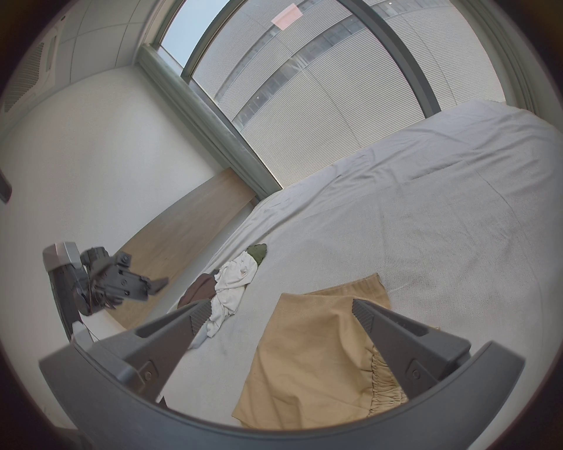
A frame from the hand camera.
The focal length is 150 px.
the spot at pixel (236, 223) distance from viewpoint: 1.343 m.
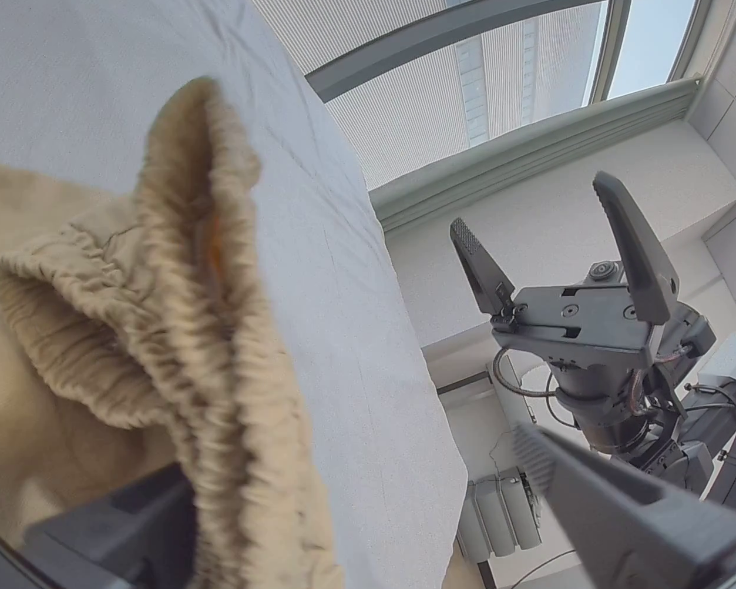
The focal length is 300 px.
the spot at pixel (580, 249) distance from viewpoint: 1.615 m.
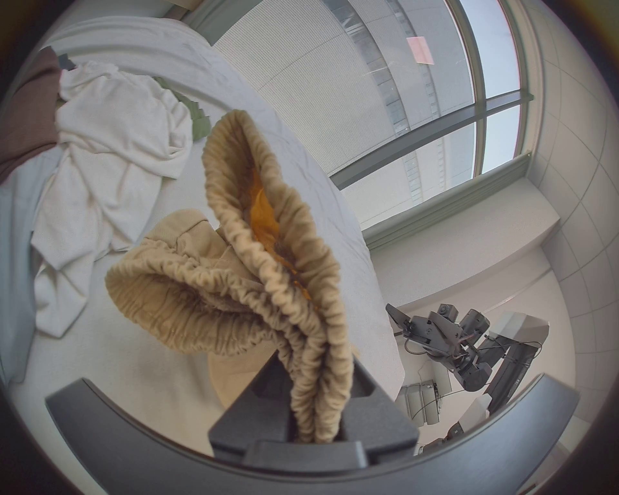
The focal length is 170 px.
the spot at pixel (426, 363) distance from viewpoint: 1.737 m.
